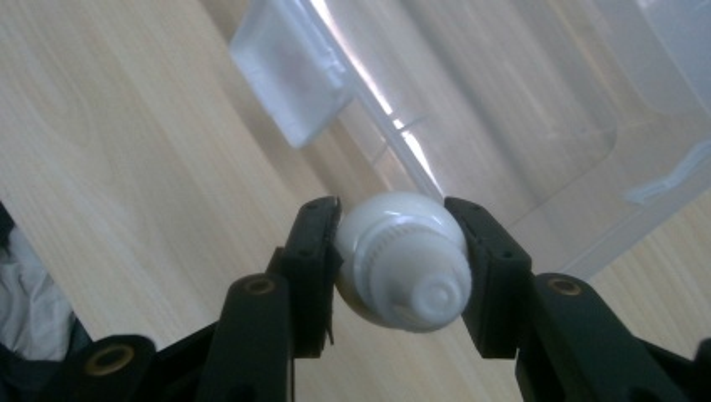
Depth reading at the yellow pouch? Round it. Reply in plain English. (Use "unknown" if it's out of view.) unknown
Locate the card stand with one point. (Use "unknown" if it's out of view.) unknown
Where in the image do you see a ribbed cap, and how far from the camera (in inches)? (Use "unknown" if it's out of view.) column 401, row 252, 3 in
